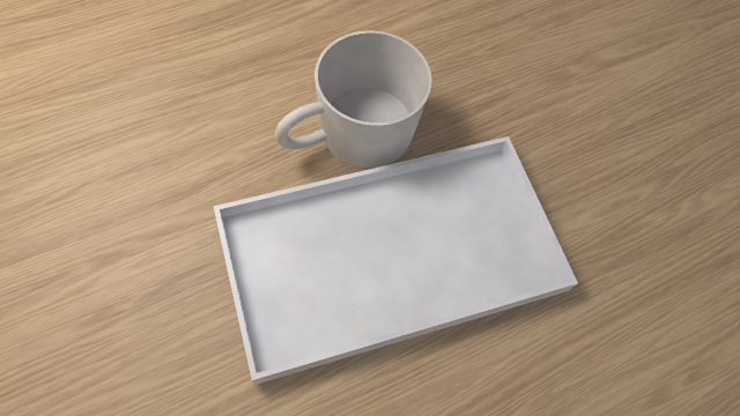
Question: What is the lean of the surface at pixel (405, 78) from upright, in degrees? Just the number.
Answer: 4

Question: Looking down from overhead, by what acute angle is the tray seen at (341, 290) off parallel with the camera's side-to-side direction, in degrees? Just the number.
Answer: 17

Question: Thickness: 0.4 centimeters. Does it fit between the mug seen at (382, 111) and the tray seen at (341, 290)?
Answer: Yes

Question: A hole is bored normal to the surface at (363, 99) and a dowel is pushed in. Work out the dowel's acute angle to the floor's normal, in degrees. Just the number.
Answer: 0

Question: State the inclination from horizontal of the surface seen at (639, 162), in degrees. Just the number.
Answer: 0

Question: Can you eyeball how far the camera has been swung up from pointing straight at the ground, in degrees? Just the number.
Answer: 26

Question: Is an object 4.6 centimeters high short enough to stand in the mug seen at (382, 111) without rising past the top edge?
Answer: Yes

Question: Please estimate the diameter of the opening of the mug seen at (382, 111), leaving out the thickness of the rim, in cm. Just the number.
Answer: 8.8

